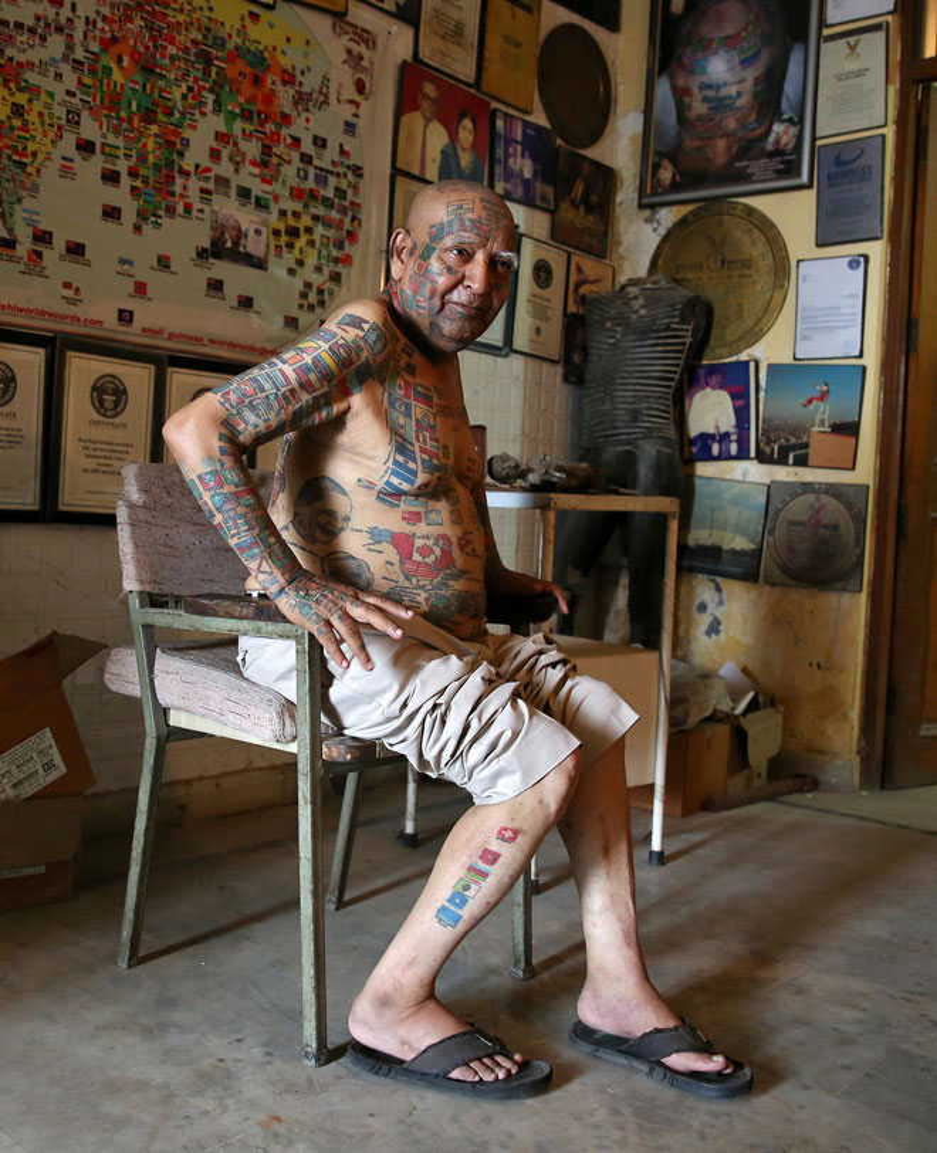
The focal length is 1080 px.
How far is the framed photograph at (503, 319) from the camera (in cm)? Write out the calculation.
Edge pixels: (518, 271), (473, 350)
Actual size ≈ 31.7 cm
Size in the image = √((518 − 473)² + (350 − 271)²) = 91 px
Depth = focal length × actual size / size in the image = 1080 × 31.7 / 91 = 376.2 cm
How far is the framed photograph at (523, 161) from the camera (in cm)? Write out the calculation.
Edge pixels: (525, 118), (521, 205)
Actual size ≈ 30.9 cm
Size in the image = √((525 − 521)² + (205 − 118)²) = 87 px
Depth = focal length × actual size / size in the image = 1080 × 30.9 / 87 = 383.6 cm
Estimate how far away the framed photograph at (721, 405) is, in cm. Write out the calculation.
Edge pixels: (722, 361), (721, 462)
Actual size ≈ 37.6 cm
Size in the image = √((722 − 721)² + (462 − 361)²) = 101 px
Depth = focal length × actual size / size in the image = 1080 × 37.6 / 101 = 402.1 cm
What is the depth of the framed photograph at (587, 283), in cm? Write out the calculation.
Edge pixels: (580, 253), (580, 314)
Actual size ≈ 23.6 cm
Size in the image = 314 − 253 = 61 px
Depth = focal length × actual size / size in the image = 1080 × 23.6 / 61 = 417.8 cm
